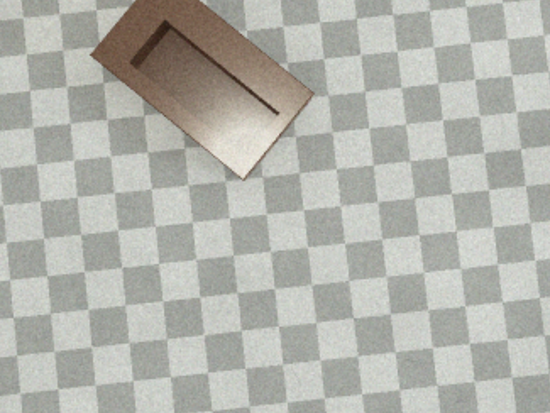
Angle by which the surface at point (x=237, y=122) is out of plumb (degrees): 90
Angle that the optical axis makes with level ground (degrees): 89
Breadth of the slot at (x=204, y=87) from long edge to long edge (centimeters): 2.2
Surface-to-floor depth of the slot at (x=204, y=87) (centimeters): 1.8
